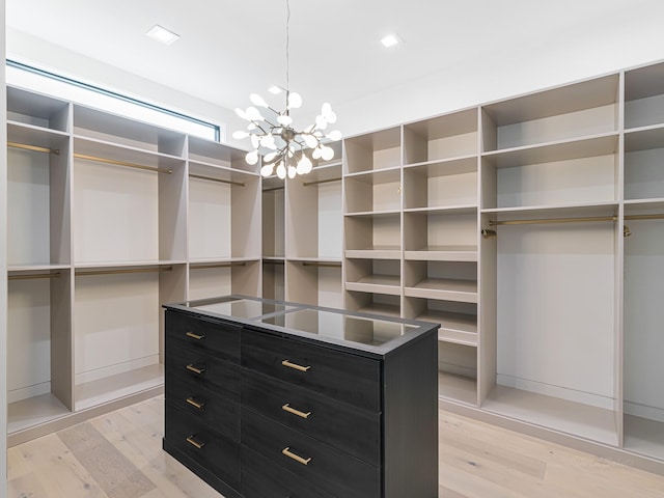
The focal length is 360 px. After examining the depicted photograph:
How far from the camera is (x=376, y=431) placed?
51.9 inches

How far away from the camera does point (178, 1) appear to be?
95.0 inches

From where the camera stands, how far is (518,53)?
300cm

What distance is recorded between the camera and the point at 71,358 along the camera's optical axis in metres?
2.64

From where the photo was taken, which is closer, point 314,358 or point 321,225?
point 314,358

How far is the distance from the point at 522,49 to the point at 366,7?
1.43m

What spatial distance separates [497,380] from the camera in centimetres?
316

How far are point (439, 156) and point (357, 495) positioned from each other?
2.86m

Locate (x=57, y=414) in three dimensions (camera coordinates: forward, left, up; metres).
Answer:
(2.61, 2.01, -1.21)

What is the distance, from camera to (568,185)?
279 centimetres

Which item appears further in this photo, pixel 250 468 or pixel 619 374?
pixel 619 374

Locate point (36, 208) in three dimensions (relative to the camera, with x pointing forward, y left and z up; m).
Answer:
(2.85, 2.37, 0.33)

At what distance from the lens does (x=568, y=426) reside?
2.42 m

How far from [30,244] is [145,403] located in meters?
1.58

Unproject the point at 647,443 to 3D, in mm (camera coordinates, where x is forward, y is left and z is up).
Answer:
(2199, -1954, -1203)

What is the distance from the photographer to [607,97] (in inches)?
97.6

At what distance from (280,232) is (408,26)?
277 centimetres

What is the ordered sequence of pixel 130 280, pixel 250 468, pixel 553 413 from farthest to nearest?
pixel 130 280
pixel 553 413
pixel 250 468

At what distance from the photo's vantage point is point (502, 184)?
3072 millimetres

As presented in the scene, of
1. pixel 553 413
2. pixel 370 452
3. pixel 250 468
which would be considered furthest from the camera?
pixel 553 413

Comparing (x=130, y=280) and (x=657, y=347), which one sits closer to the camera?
(x=657, y=347)

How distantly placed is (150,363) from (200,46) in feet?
10.0

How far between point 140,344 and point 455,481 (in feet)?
10.1
